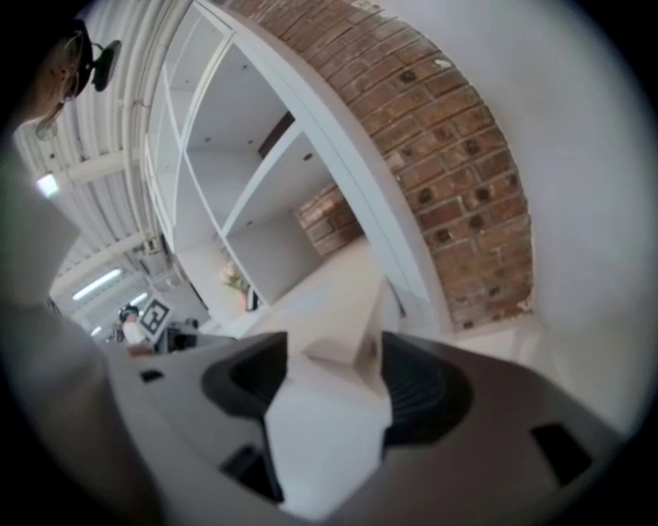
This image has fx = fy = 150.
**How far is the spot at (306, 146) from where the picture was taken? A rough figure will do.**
It's 16cm away.

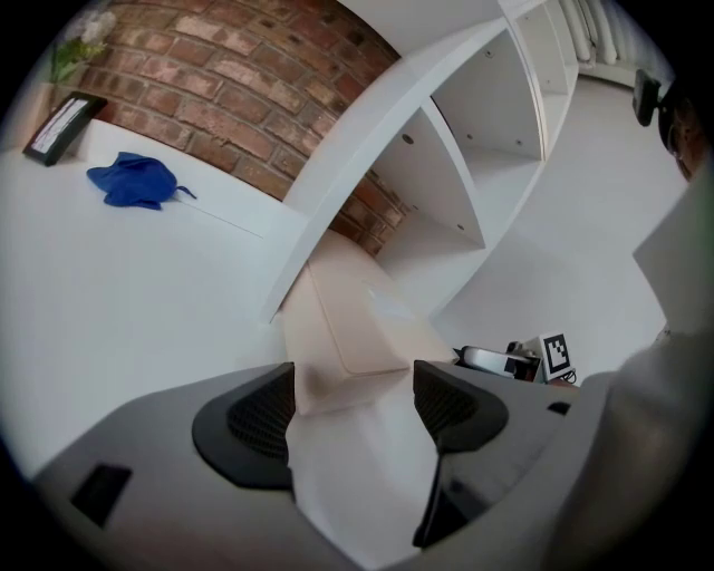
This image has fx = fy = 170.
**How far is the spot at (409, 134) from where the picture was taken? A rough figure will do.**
It's 14cm away.

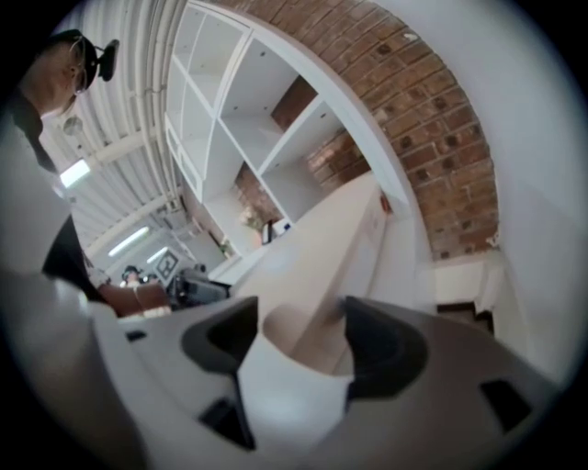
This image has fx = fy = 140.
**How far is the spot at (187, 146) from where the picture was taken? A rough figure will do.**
It's 62cm away.

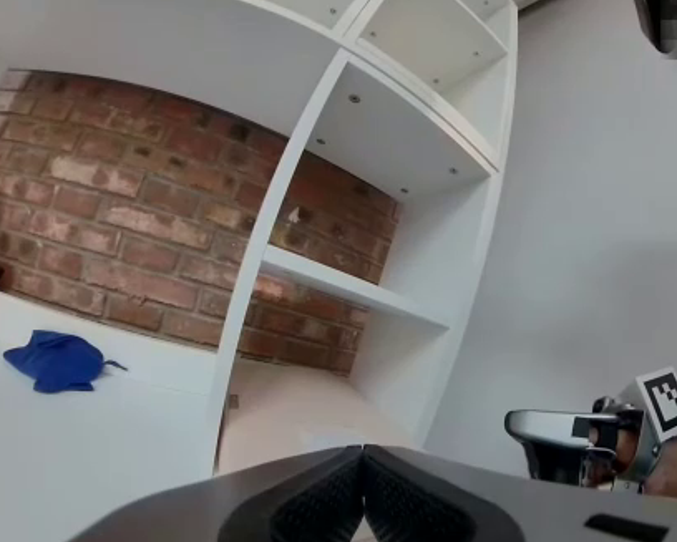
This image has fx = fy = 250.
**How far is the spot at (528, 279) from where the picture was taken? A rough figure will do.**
It's 54cm away.

